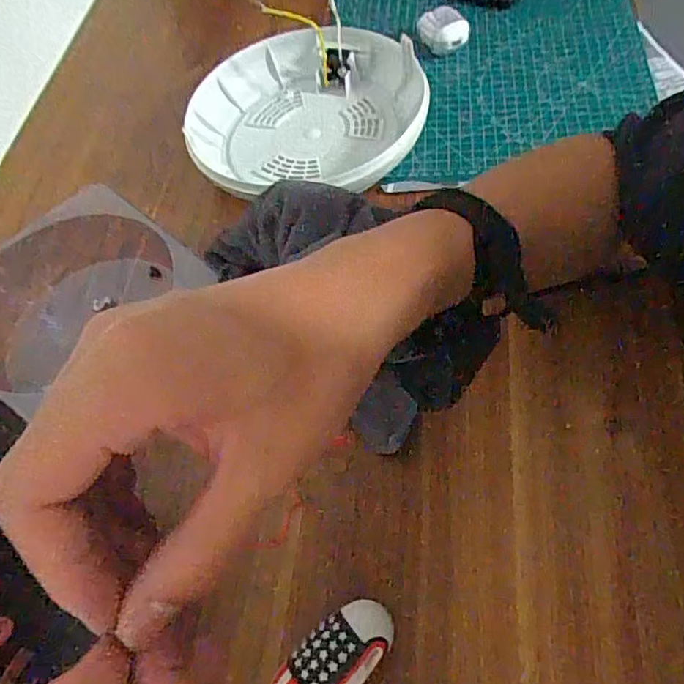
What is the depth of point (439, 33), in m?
0.524
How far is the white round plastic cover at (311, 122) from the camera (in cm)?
48.8
